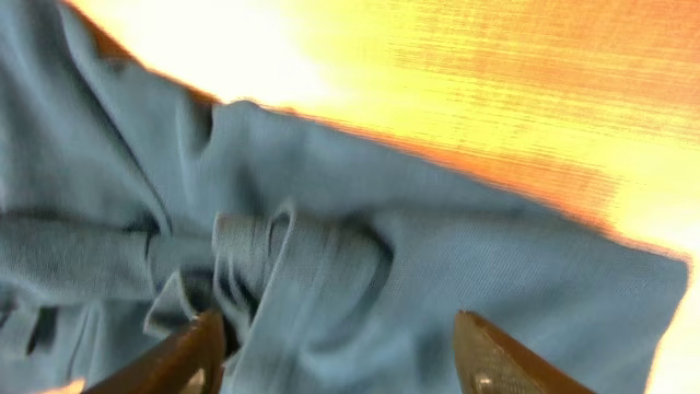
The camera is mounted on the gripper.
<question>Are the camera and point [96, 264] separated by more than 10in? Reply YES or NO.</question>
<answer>NO</answer>
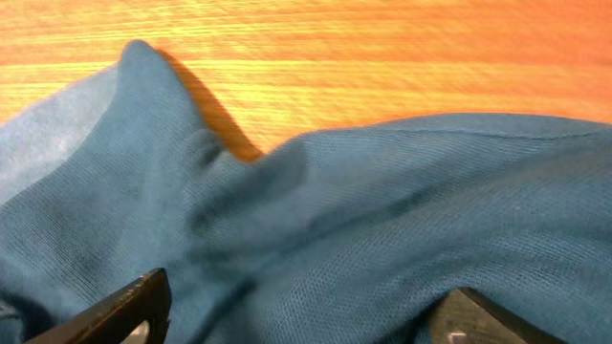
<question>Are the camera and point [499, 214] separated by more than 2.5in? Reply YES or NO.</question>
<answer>YES</answer>
